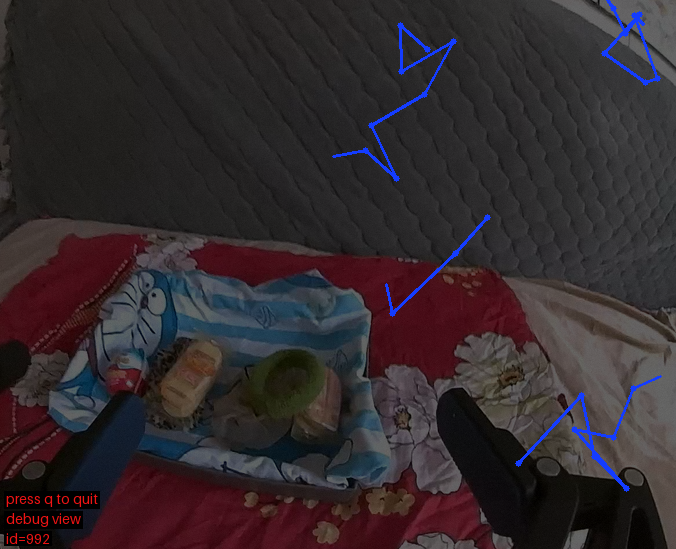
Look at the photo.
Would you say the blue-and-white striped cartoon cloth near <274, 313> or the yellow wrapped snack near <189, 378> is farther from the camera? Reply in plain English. It's the blue-and-white striped cartoon cloth.
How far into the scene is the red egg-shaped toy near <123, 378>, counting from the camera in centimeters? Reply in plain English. Somewhere near 29.5 centimetres.
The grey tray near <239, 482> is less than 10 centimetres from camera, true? No
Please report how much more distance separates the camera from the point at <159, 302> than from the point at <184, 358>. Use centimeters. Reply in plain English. The gap is 9.0 centimetres.
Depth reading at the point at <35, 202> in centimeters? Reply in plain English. The point at <35, 202> sits about 58.5 centimetres away.
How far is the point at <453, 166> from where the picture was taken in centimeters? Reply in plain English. Somewhere near 58.9 centimetres.
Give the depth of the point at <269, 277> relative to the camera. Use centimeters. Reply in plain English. It's roughly 51.1 centimetres from the lens.
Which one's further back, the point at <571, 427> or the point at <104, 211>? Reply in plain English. The point at <104, 211>, I'd say.
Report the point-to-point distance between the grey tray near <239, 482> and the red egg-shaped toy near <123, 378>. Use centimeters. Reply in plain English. About 15.5 centimetres, straight-line.
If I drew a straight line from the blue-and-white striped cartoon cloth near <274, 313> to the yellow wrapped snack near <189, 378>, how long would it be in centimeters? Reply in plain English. Somewhere around 13.7 centimetres.
